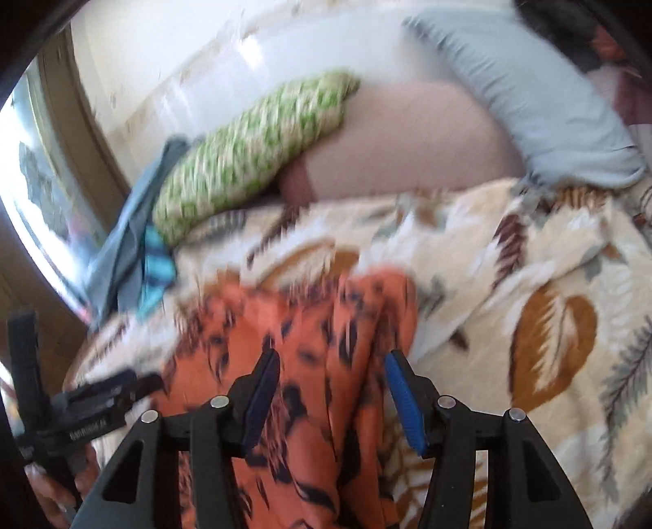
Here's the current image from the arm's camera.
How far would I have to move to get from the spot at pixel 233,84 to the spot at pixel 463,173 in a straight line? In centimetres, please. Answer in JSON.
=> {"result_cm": 85.5}
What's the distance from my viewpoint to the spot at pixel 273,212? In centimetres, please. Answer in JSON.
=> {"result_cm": 45.8}
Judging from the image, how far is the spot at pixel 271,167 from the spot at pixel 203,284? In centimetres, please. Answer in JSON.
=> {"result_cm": 26.0}
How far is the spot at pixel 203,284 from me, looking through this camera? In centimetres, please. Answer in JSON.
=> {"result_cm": 39.0}
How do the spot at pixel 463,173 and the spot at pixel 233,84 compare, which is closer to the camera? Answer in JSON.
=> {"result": "spot at pixel 463,173"}
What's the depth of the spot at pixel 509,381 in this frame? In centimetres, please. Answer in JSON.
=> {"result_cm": 16.3}
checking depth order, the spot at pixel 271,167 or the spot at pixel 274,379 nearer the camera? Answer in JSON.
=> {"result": "spot at pixel 274,379"}
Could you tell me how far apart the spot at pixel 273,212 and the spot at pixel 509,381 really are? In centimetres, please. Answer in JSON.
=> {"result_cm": 45.4}
